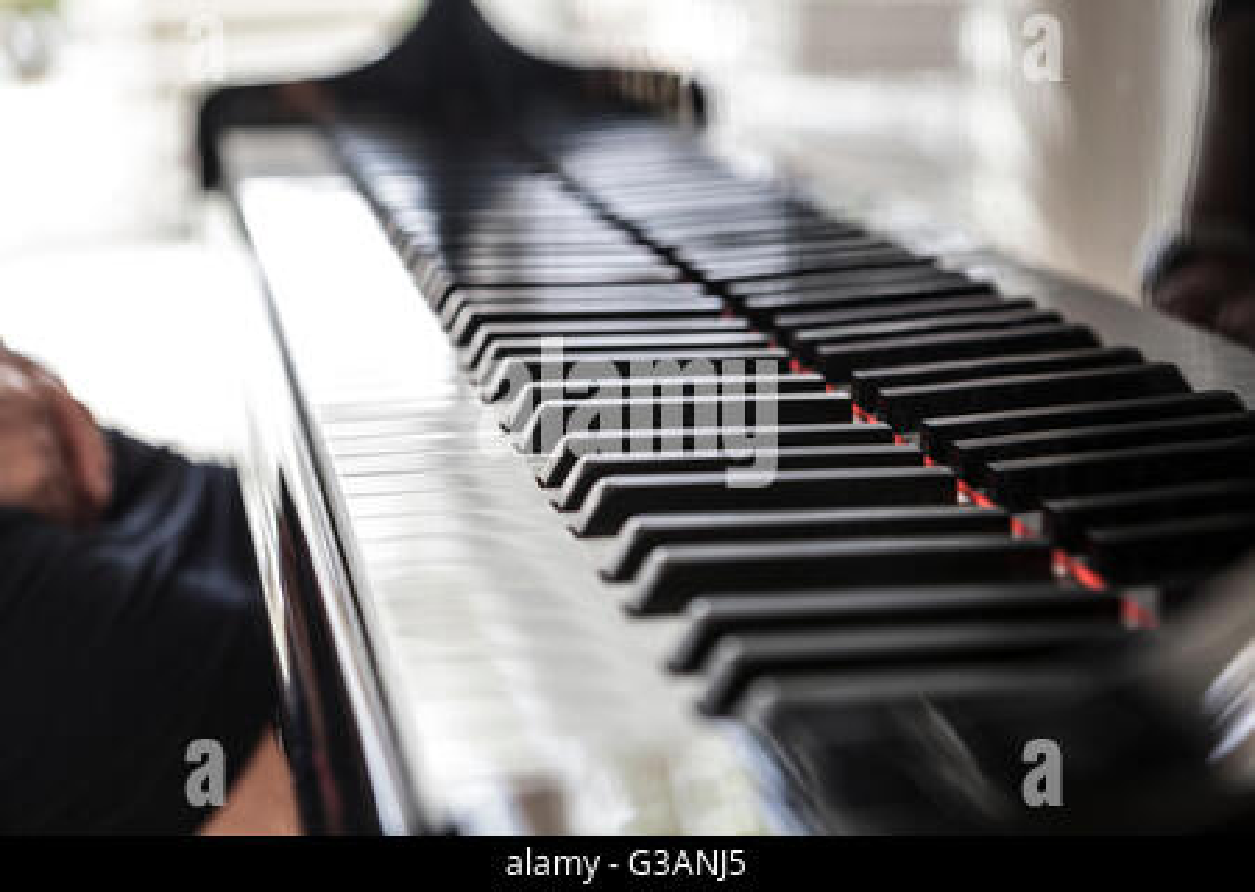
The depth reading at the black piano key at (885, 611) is 47.7 cm.
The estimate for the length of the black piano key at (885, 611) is 8.5 cm.
